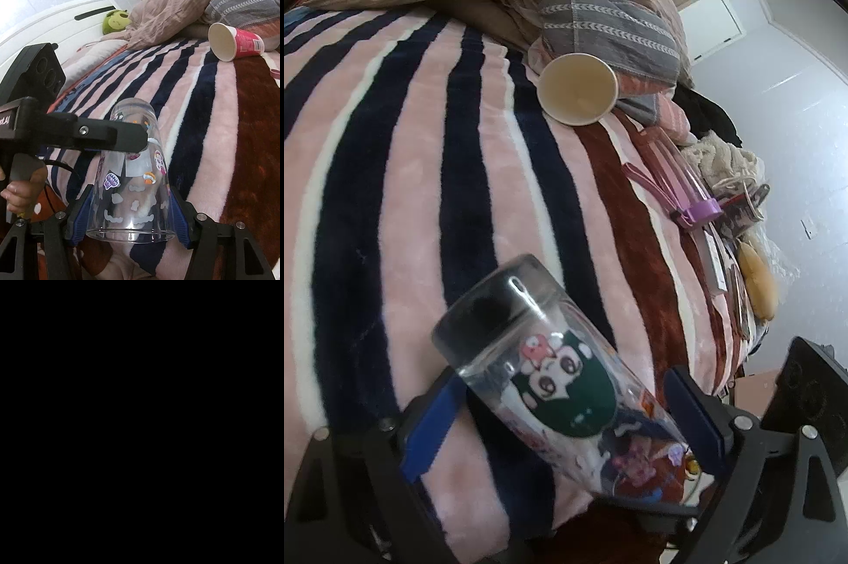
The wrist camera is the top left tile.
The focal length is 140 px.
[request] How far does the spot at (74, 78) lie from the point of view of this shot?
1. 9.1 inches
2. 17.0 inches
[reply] 2.
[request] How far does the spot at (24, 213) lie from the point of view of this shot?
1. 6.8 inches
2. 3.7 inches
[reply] 2.
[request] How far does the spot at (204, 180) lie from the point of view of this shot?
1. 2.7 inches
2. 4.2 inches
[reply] 2.
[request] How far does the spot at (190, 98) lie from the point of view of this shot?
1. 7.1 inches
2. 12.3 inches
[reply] 1.
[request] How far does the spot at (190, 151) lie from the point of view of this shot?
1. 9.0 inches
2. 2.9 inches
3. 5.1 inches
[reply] 3.
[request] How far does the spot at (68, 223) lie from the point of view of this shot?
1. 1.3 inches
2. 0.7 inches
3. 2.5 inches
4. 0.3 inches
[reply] 3.
